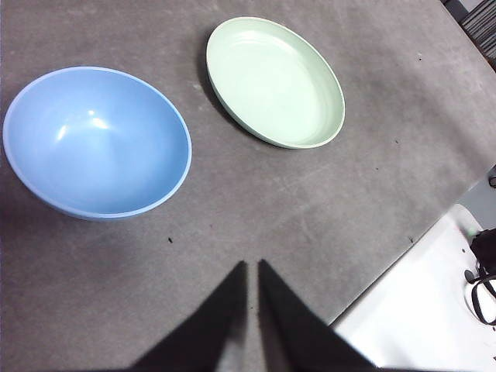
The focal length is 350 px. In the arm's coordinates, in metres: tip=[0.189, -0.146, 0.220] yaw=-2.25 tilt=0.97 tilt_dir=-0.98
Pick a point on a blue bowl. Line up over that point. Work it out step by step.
Blue bowl: at (97, 142)
Going straight down, the gripper lands at: (156, 347)
Error right in the picture ≈ -0.079 m
Error up in the picture ≈ 0.165 m
Picture right, in the arm's axes = (cos(yaw), sin(yaw)) = (cos(-2.25), sin(-2.25)) = (-0.628, -0.778)
Picture up, in the arm's axes = (-sin(yaw), cos(yaw)) = (0.778, -0.628)
Move = error right × picture right + error up × picture up = -0.079 × (-0.628, -0.778) + 0.165 × (0.778, -0.628) = (0.178, -0.042) m
Target = tip + move = (0.189, -0.146) + (0.178, -0.042) = (0.367, -0.188) m
Length of the move = √(0.178² + (-0.042)²) = 0.183 m
Lined up already (within 0.02 m)? 0.183 ≥ 0.02, so no
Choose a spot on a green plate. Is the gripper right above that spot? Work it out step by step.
Green plate: at (271, 79)
Going straight down, the gripper lands at: (156, 347)
Error right in the picture ≈ 0.103 m
Error up in the picture ≈ 0.328 m
Picture right, in the arm's axes = (cos(yaw), sin(yaw)) = (cos(-2.25), sin(-2.25)) = (-0.628, -0.778)
Picture up, in the arm's axes = (-sin(yaw), cos(yaw)) = (0.778, -0.628)
Move = error right × picture right + error up × picture up = 0.103 × (-0.628, -0.778) + 0.328 × (0.778, -0.628) = (0.191, -0.286) m
Target = tip + move = (0.189, -0.146) + (0.191, -0.286) = (0.380, -0.432) m
Length of the move = √(0.191² + (-0.286)²) = 0.344 m
Lined up (within 0.02 m)? 0.344 ≥ 0.02, so no
